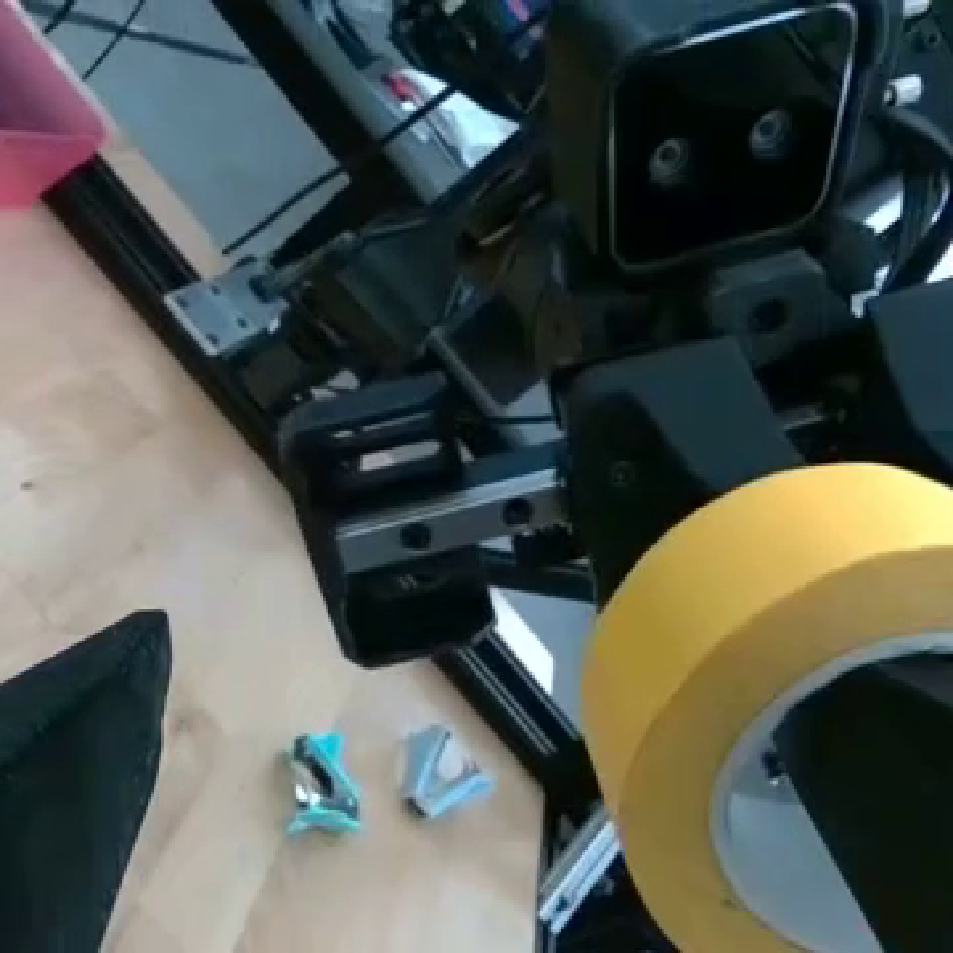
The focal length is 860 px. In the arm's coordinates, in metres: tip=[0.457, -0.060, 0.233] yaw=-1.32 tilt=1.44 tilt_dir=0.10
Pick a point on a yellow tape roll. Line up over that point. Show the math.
Yellow tape roll: pixel (837, 559)
Spot straight below the gripper: (456, 636)
Gap right in the image ≈ 0.001 m
Gap up in the image ≈ -0.020 m (measured parallel to the ground, though from here the point appears above the landing spot)
Image right, in the arm's axes = (cos(yaw), sin(yaw)) = (cos(-1.32), sin(-1.32)) = (0.248, -0.969)
Image up, in the arm's axes = (-sin(yaw), cos(yaw)) = (0.969, 0.248)
Move = gap right · image right + gap up · image up = 0.001 · (0.248, -0.969) + (-0.020) · (0.969, 0.248) = (-0.019, -0.006) m
New position = tip + move = (0.457, -0.060) + (-0.019, -0.006) = (0.438, -0.066) m
Distance to move = √((-0.019)² + (-0.006)²) = 0.01992 m
Lined up to begin with (within 0.02 m)? 0.01992 < 0.02, so yes
